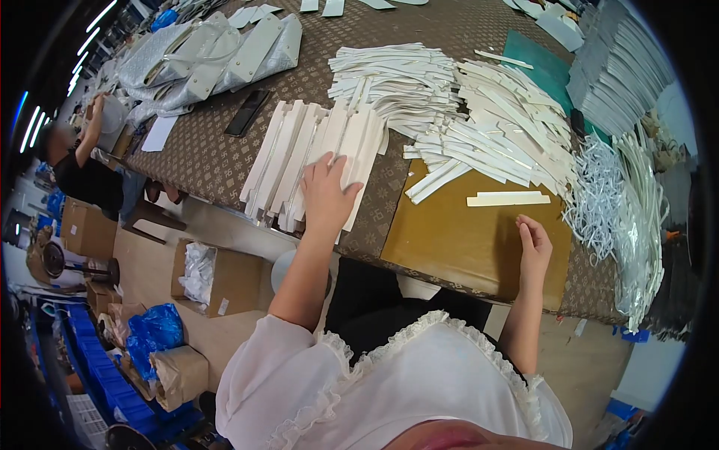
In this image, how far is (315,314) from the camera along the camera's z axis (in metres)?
0.375

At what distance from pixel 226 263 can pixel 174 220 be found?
1.110m

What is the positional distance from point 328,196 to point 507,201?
358mm

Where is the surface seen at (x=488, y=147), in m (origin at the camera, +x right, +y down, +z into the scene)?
(0.289, -0.166, 0.422)

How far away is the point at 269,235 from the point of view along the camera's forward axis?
1.301 meters

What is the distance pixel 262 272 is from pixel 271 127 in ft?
3.340

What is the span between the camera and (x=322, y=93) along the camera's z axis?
52.5cm

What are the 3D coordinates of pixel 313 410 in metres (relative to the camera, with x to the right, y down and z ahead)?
(-0.033, 0.147, 0.135)

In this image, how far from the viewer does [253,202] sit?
1.406 ft

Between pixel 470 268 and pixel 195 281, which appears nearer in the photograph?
pixel 470 268

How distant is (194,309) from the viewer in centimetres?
83.7

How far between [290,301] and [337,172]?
220mm

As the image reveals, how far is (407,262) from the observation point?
409 mm

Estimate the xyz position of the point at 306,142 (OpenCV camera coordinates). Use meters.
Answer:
(-0.096, -0.159, 0.426)

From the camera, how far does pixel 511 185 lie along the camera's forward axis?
16.19 inches

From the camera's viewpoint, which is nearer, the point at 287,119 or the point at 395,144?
the point at 287,119

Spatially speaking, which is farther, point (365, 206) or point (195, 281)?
point (195, 281)

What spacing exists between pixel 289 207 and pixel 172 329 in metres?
1.714

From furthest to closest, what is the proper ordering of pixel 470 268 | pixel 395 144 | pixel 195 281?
1. pixel 195 281
2. pixel 395 144
3. pixel 470 268

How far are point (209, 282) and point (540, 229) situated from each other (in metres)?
1.223

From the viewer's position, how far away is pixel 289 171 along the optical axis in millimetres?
423

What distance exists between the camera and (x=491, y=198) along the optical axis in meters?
0.405

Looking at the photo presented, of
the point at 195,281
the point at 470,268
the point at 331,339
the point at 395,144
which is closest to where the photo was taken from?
the point at 331,339
